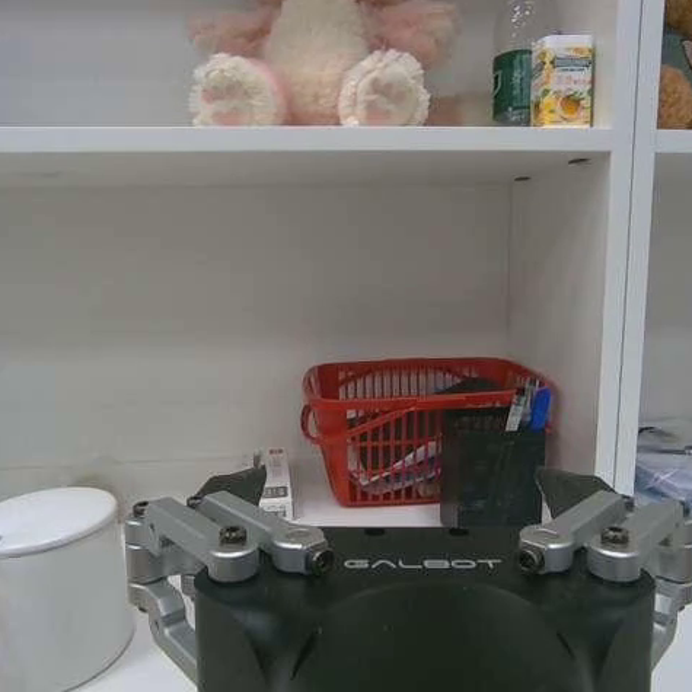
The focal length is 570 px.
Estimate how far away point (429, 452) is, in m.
0.55
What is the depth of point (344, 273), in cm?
68.7
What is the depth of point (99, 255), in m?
0.65
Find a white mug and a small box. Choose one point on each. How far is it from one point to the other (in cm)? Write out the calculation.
White mug: pixel (50, 615), depth ≈ 32.3 cm
Small box: pixel (564, 59), depth ≈ 47.1 cm
Offset across the image ≈ 52.1 cm
Depth offset = 47.1 − 32.3 = 14.8 cm
Distance = √(offset across the image² + depth offset²) = √(52.1² + 14.8²) = 54.2 cm
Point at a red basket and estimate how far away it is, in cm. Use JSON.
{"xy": [373, 414], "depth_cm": 53.9}
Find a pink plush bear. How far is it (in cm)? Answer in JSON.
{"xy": [315, 57], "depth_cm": 50.8}
